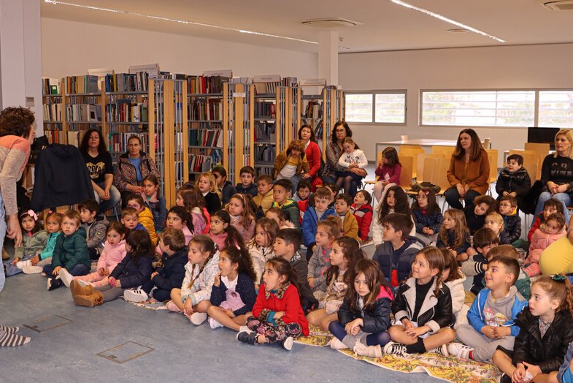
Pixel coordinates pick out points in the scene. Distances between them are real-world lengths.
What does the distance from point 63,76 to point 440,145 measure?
7.28 m

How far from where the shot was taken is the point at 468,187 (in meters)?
7.56

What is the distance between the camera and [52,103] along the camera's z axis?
10.5 metres

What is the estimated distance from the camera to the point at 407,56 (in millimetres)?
17048

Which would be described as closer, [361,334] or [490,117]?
[361,334]

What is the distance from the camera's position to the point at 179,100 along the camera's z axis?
875 centimetres

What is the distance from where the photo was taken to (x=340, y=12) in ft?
33.8

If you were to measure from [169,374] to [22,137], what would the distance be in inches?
72.2

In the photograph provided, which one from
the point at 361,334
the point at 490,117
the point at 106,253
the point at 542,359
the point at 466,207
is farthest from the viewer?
the point at 490,117

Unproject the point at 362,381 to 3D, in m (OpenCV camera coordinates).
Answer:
(0.44, 1.09, 3.54)

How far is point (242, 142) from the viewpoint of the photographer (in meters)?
9.74

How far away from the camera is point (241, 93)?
377 inches

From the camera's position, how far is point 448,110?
16.8m

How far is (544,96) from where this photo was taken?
51.5 feet

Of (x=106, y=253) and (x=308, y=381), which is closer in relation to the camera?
(x=308, y=381)

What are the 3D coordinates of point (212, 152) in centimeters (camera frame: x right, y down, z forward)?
(-117, -62, 967)

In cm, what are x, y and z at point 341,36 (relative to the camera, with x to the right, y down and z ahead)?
(126, -350, 1384)

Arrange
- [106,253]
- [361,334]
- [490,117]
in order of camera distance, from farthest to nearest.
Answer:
[490,117] → [106,253] → [361,334]

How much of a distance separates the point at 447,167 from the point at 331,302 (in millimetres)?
5083

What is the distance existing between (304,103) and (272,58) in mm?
6823

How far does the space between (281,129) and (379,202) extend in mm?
2987

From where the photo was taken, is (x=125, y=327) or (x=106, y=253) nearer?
(x=125, y=327)

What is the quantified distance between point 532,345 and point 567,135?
4589 mm
